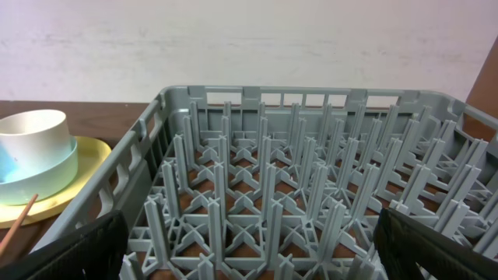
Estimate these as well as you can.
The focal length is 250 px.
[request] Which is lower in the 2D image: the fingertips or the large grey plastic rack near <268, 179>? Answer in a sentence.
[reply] In the 2D image, the fingertips appear lower than the large grey plastic rack near <268, 179>.
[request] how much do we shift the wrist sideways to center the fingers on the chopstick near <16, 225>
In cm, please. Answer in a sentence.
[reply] To line the gripper up with the chopstick near <16, 225>, it needs to move 24 cm left.
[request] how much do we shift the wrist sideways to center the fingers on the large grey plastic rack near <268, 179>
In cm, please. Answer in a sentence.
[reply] To line the gripper up with the large grey plastic rack near <268, 179>, it needs to move 2 cm right.
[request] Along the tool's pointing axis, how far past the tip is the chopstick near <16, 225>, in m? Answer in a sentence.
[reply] Measured along the approach axis, the fingertips are short of the chopstick near <16, 225> by 0.12 m.
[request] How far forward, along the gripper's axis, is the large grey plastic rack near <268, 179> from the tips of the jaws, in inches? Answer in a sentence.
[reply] The fingertips would draw level with the large grey plastic rack near <268, 179> after a forward move of 6 in.
